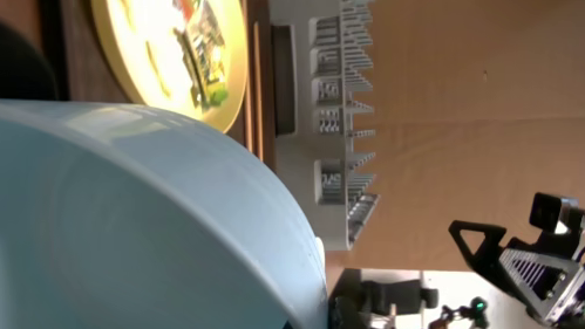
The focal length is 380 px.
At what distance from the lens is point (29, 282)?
0.124 meters

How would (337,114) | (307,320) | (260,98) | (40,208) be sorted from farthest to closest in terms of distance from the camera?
(337,114)
(260,98)
(40,208)
(307,320)

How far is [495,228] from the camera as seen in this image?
44.9 centimetres

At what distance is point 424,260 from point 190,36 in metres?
0.901

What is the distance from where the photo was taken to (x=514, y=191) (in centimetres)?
92.9

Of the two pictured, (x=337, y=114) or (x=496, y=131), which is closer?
(x=337, y=114)

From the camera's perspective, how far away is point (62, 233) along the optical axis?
12.6cm

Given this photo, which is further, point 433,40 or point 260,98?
point 433,40

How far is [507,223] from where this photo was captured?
937 millimetres

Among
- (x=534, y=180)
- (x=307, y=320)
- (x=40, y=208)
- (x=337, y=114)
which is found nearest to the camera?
(x=307, y=320)

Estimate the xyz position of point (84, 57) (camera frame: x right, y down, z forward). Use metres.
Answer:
(-0.121, -0.062, 0.234)

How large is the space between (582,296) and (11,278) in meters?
0.506

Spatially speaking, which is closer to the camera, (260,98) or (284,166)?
(260,98)

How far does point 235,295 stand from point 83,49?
18.8 centimetres

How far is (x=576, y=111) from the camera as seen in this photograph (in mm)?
871

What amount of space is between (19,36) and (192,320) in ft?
0.418

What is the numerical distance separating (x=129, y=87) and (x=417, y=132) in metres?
0.846

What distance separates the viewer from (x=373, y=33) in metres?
0.992

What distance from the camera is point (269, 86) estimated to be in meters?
0.509

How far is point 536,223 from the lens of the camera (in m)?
0.423

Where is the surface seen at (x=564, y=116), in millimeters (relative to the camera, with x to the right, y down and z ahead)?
(662, -118, 880)

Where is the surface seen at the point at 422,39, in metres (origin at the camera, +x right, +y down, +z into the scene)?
(0.332, -0.319, 0.959)

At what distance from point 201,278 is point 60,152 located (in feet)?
0.177
